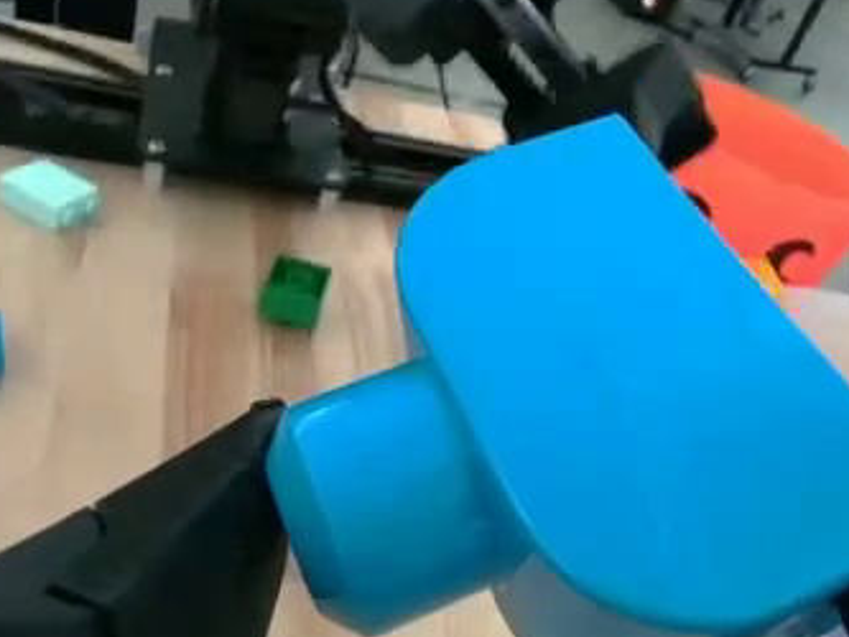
Question: Would the blue plastic toy at pixel column 623, row 462 need a longer hook than the blue block at pixel column 47, row 194 to pull it in to the camera?
Answer: No.

Question: If I poke the right side of the blue plastic toy at pixel column 623, row 462, as seen in the image, does it move closer to the blue block at pixel column 47, row 194?
Answer: Yes.

Question: To swap the blue plastic toy at pixel column 623, row 462 and the blue block at pixel column 47, row 194, which way should someone at the camera slide the blue block at pixel column 47, row 194, left or right?
Answer: Right.

Question: If the blue block at pixel column 47, row 194 is ranked as more distant from the camera than the blue plastic toy at pixel column 623, row 462, is that ranking wrong or correct?
Answer: Correct.

